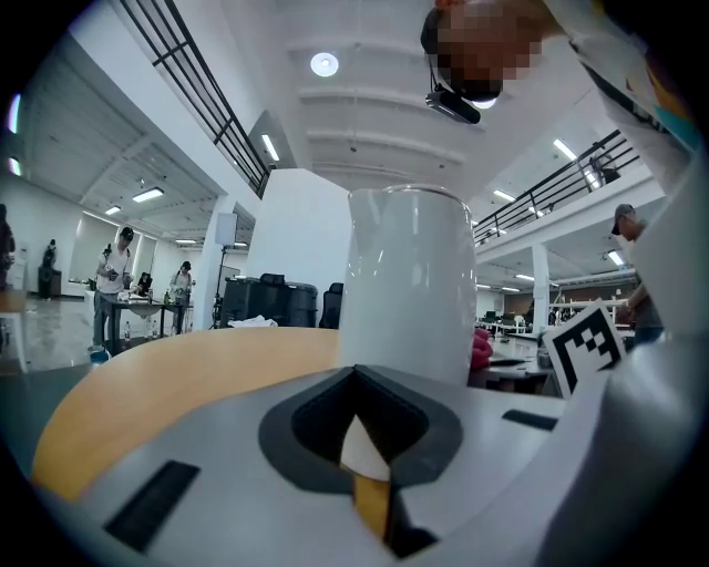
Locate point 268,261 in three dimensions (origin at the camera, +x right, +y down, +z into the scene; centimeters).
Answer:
(-165.6, -41.4, 308.4)

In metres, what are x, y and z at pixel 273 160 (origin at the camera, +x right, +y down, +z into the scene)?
(-2.828, -4.370, 4.830)

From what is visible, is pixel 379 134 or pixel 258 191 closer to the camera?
pixel 258 191

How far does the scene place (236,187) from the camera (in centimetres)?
232.7

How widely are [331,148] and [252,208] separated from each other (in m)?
4.280

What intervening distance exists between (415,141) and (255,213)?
5.513 meters

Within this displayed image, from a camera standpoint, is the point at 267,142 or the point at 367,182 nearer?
the point at 267,142

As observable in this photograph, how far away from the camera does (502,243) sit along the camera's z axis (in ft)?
11.137

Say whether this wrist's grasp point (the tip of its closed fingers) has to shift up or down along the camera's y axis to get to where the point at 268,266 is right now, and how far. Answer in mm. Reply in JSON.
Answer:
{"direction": "up", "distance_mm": 379}

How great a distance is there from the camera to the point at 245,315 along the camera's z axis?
2121mm

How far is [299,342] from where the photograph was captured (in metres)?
0.572

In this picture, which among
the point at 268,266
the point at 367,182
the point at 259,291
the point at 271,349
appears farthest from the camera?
the point at 367,182

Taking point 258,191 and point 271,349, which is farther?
point 258,191

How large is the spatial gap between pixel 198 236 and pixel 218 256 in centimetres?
382.9

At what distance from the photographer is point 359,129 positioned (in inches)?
168.76

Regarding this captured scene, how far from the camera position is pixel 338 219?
322.9 centimetres

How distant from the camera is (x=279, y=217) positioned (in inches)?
125.04

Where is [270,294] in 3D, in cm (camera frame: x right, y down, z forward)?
(-113.9, 15.5, 219.2)

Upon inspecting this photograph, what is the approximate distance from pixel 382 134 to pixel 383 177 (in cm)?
205.0

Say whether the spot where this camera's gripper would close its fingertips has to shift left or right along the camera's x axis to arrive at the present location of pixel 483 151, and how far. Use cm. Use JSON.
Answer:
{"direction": "right", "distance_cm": 420.5}

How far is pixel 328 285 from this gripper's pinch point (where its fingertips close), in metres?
3.023

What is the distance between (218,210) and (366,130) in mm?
5074

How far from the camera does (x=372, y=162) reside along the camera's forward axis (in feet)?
18.505

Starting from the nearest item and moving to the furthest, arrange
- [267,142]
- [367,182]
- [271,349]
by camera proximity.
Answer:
[271,349], [267,142], [367,182]

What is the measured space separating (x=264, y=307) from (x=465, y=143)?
7.275 m

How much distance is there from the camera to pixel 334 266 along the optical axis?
10.297 feet

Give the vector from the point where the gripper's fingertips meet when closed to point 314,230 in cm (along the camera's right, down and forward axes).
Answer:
(-77.3, -108.2, 307.1)
